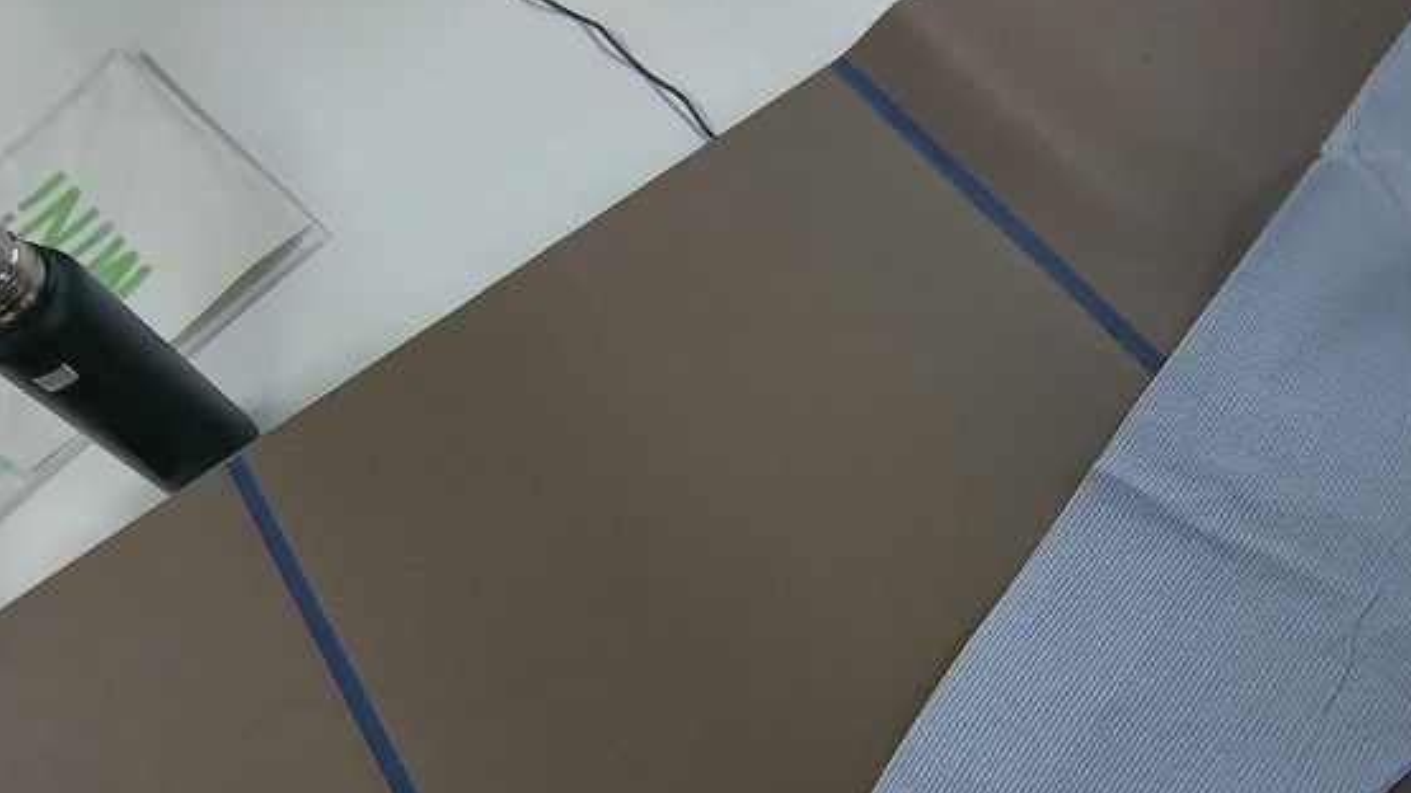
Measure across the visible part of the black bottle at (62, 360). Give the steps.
True size ≈ 6.5 cm
Edge pixels: (32, 395), (116, 300)
Size in pixels = √((116 − 32)² + (395 − 300)²) = 127 px
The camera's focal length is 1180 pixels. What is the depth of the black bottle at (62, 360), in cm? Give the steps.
Depth = focal length × true size / size in pixels = 1180 × 6.5 / 127 = 60.4 cm
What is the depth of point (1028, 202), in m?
0.604
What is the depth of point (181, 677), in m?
0.591
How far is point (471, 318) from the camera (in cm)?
64.3
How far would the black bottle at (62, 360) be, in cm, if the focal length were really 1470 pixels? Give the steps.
Depth = focal length × true size / size in pixels = 1470 × 6.5 / 127 = 75.2 cm
